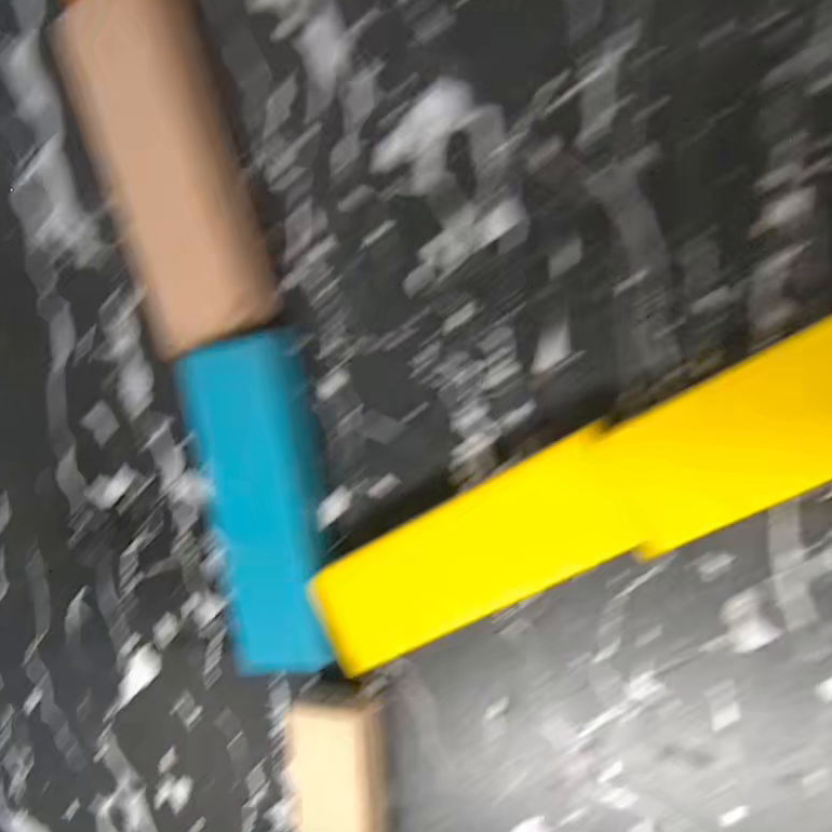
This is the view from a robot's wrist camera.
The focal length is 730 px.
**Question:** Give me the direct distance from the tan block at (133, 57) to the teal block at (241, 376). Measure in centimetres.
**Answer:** Roughly 8.1cm.

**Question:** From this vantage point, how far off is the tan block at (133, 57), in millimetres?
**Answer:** 190mm from the camera.

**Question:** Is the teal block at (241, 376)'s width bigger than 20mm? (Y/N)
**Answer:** Y

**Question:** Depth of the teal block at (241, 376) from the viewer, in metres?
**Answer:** I'd say 0.198m.

